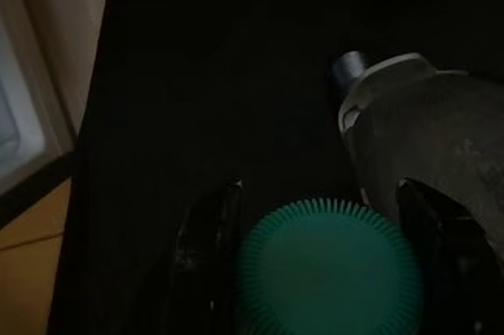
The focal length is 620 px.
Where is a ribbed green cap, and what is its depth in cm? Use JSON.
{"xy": [328, 274], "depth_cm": 9.3}
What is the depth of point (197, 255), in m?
0.086
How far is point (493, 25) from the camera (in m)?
0.601
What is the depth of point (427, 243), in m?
0.095
